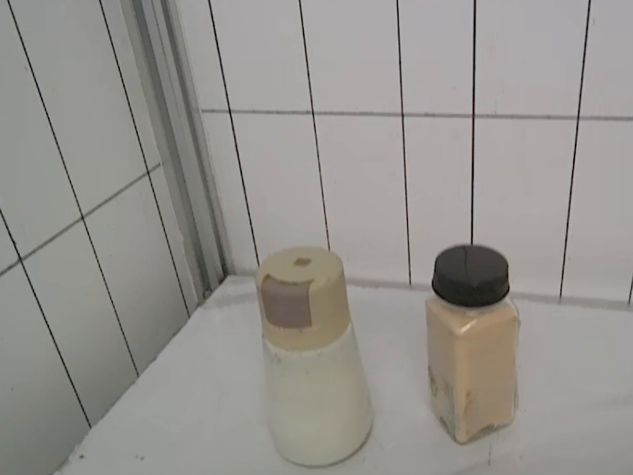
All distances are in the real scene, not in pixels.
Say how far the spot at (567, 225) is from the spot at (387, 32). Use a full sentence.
In the real scene, the spot at (567, 225) and the spot at (387, 32) are separated by 19.9 cm, point to point.

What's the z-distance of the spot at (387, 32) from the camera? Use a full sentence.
The distance between the camera and the spot at (387, 32) comes out to 43.5 cm.

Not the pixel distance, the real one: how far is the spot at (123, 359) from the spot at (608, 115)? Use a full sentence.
The straight-line distance between the spot at (123, 359) and the spot at (608, 115) is 41.7 cm.

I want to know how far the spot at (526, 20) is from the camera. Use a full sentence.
The distance between the lens and the spot at (526, 20) is 39.6 cm.

